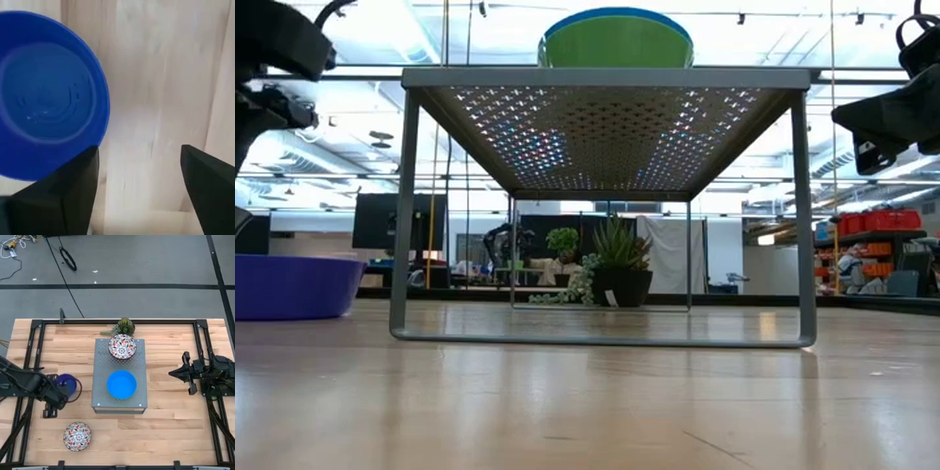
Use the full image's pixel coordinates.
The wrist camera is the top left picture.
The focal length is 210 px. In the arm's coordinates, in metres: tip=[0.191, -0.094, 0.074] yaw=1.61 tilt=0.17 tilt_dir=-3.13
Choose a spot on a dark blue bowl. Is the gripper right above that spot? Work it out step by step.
Dark blue bowl: pixel (24, 94)
Going straight down, the gripper lands at: (133, 123)
Gap right in the picture ≈ -0.096 m
Gap up in the picture ≈ 0.028 m
Picture right, in the arm's axes = (cos(yaw), sin(yaw)) = (cos(1.61), sin(1.61)) = (-0.039, 0.999)
Picture up, in the arm's axes = (-sin(yaw), cos(yaw)) = (-0.999, -0.039)
Move = gap right × picture right + gap up × picture up = -0.096 × (-0.039, 0.999) + 0.028 × (-0.999, -0.039) = (-0.024, -0.097) m
New position = tip + move = (0.191, -0.094) + (-0.024, -0.097) = (0.167, -0.191) m
Distance to move = √((-0.024)² + (-0.097)²) = 0.100 m
Lined up (within 0.02 m)? 0.100 ≥ 0.02, so no
